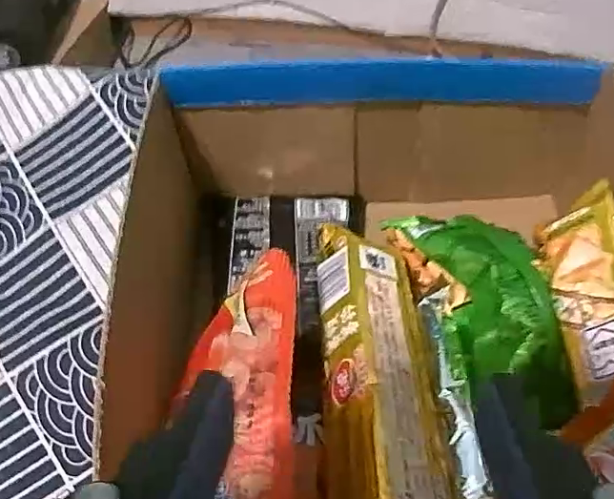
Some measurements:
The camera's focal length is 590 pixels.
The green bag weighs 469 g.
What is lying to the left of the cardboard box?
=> It's a cloth with a navy and white pattern of stripes and curved shapes.
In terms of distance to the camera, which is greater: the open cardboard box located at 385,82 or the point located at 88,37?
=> The point located at 88,37.
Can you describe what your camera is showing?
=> I'm looking down into an open cardboard box with a blue strip along its far edge, holding several shiny food packets in red, gold, green and orange, plus a black package with white printing at the back. My two dark gripper fingers reach in from the bottom of the view. A navy and white patterned cloth lies to the left of the box.
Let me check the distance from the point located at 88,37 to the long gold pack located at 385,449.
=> ~0.859 m.
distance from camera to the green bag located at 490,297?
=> ~0.259 m.
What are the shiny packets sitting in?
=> They're sitting in an open cardboard box.
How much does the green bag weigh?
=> The green bag weighs 469 g.
